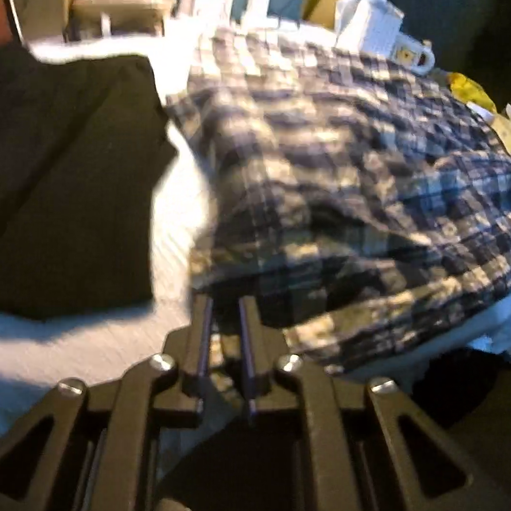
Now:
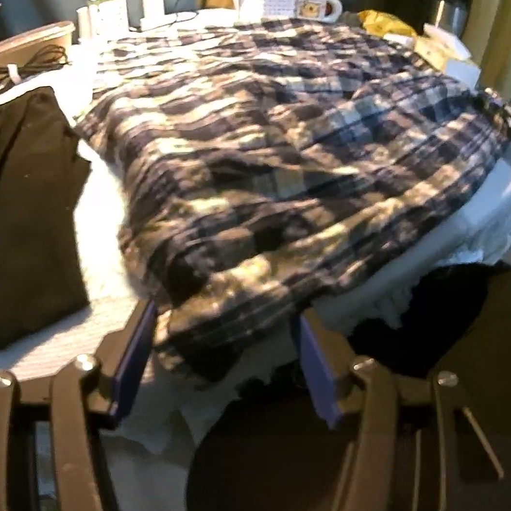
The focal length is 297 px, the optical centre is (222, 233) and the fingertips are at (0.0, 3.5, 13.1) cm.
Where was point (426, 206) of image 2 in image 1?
[477, 293]
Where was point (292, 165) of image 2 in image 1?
[380, 224]
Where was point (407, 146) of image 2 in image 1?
[472, 229]
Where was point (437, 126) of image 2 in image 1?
[500, 214]
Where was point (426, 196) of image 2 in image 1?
[480, 284]
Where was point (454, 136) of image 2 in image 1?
out of view
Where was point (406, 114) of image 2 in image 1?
[477, 196]
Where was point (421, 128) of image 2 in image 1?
[487, 213]
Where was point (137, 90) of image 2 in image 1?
[240, 90]
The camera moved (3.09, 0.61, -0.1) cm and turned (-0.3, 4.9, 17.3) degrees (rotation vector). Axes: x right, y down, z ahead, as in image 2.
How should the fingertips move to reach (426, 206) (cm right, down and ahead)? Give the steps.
Same point in image 1: (477, 293)
Lens distortion: too large to triangulate
Estimated depth ≈ 14.8 cm
Right of the camera ≈ 12.3 cm
Down from the camera ≈ -1.6 cm
From the fingertips = (right, down, depth) - fingertips = (12.3, -1.6, 14.8) - (0.0, 3.5, 13.1) = (12.3, -5.1, 1.7) cm
Is that point where the fingertips would close? no
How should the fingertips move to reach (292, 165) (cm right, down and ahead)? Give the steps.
Same point in image 1: (380, 224)
Lens distortion: too large to triangulate
Estimated depth ≈ 15.5 cm
Right of the camera ≈ 3.8 cm
Down from the camera ≈ -3.6 cm
From the fingertips = (right, down, depth) - fingertips = (3.8, -3.6, 15.5) - (0.0, 3.5, 13.1) = (3.8, -7.1, 2.4) cm
Is that point where the fingertips would close? no
